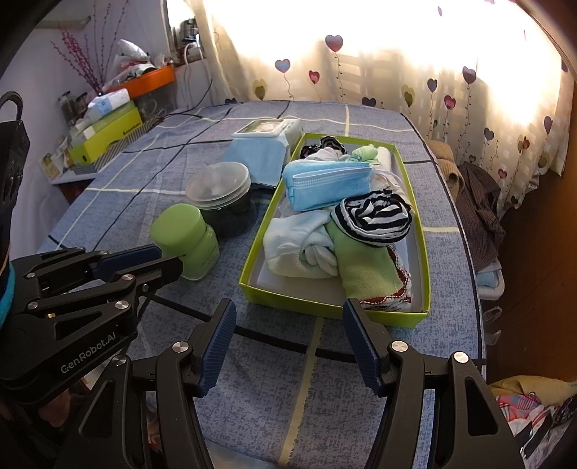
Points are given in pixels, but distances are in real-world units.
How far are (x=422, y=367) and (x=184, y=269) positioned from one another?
197 millimetres

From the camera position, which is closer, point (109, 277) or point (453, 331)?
point (109, 277)

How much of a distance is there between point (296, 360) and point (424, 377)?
11.8 centimetres

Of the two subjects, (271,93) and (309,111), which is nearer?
(309,111)

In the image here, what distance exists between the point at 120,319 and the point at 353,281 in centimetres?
15.3

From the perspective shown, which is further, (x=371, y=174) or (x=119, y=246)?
(x=119, y=246)

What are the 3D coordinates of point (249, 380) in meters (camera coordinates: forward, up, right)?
(0.148, -0.105, -0.030)

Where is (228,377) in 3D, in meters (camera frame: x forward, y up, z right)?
(0.149, -0.105, -0.047)

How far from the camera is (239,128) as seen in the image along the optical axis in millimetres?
455

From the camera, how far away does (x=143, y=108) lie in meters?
0.603

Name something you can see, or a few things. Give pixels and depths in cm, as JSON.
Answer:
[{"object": "round container", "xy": [221, 200], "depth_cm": 20.1}, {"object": "tray", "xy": [248, 259], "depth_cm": 18.3}, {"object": "mask", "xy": [326, 183], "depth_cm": 18.7}, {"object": "green jar", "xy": [184, 236], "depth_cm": 16.9}, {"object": "striped roll", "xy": [373, 214], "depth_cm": 17.6}, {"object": "green terry cloth", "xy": [364, 266], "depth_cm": 16.6}]

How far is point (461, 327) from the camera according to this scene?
152 mm

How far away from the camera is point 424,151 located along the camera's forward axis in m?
0.335

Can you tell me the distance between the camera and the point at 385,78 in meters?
0.494

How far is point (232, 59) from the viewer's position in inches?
20.44

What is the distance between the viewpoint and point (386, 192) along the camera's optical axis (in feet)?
0.599

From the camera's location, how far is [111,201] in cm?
32.4

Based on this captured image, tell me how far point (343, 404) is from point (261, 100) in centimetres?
75.9
